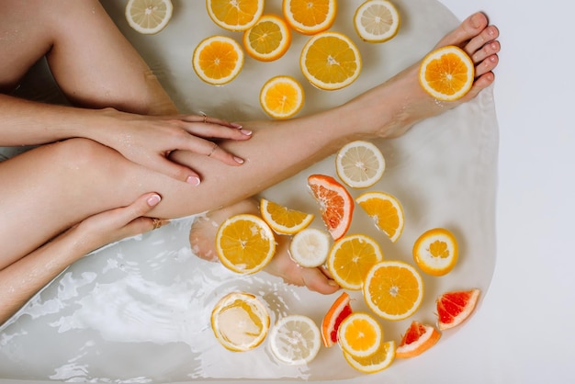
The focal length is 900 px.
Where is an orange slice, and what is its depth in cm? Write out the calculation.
Position in the image: (332, 203)
Edges: (320, 175), (344, 233)
Size in pixels = sqrt((344 - 320)**2 + (233 - 175)**2) = 63 px
Real size ~ 8.2 cm
Depth = focal length * real size / size in pixels = 900 * 8.2 / 63 = 117.1 cm
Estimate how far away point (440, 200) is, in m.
1.177
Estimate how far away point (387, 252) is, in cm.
117.7
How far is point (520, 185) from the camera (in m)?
1.118
